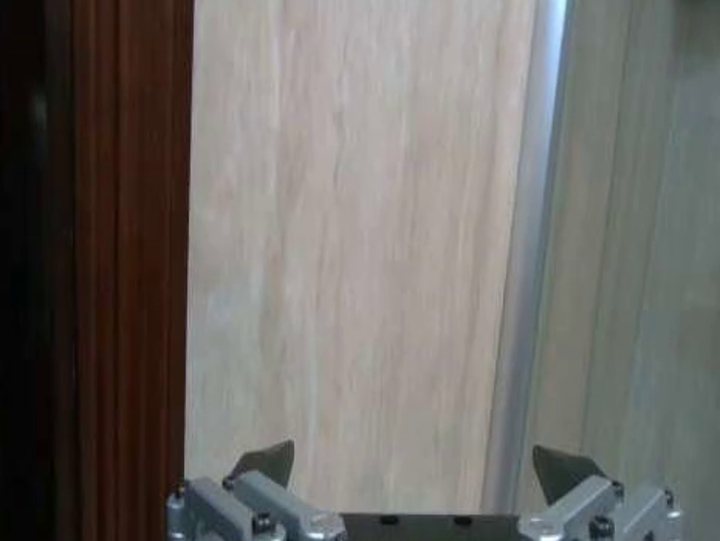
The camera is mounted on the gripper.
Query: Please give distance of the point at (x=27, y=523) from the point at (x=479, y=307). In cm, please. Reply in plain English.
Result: The Euclidean distance from the point at (x=27, y=523) to the point at (x=479, y=307) measures 50.7 centimeters.
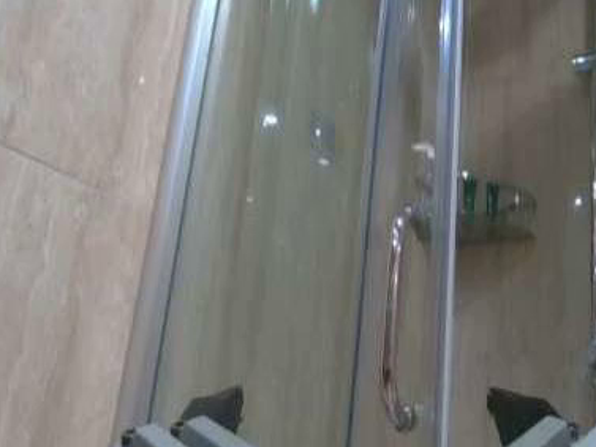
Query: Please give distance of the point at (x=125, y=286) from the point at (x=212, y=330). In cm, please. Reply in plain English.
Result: The Euclidean distance from the point at (x=125, y=286) to the point at (x=212, y=330) measures 12.9 centimeters.
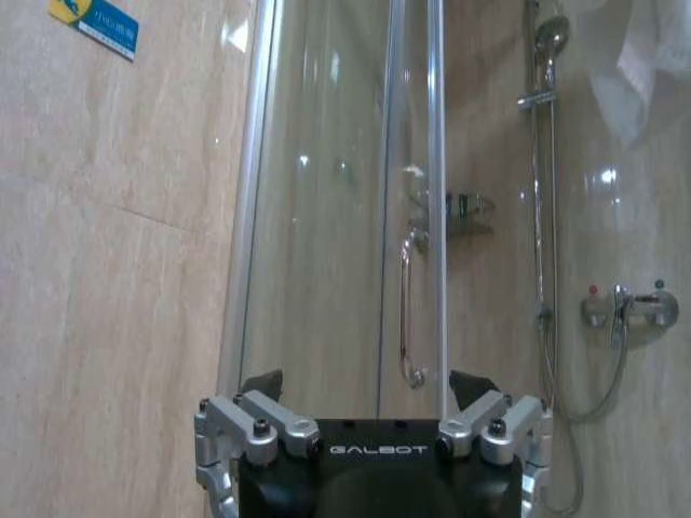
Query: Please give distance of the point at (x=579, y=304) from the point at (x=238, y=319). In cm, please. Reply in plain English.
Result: The Euclidean distance from the point at (x=579, y=304) to the point at (x=238, y=319) measures 95.3 centimeters.
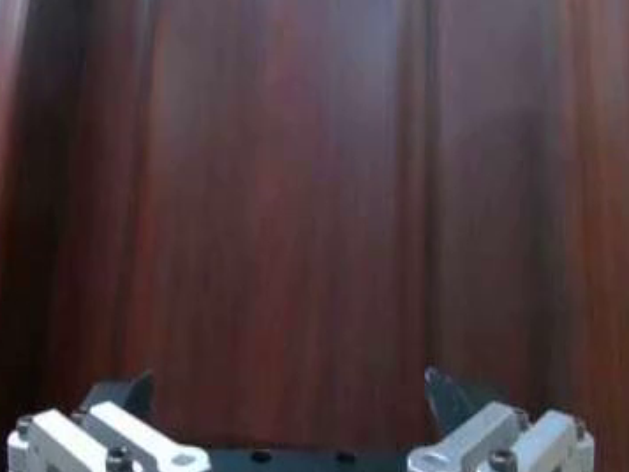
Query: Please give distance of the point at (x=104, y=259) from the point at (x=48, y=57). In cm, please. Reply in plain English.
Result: The Euclidean distance from the point at (x=104, y=259) to the point at (x=48, y=57) measures 24.0 centimeters.
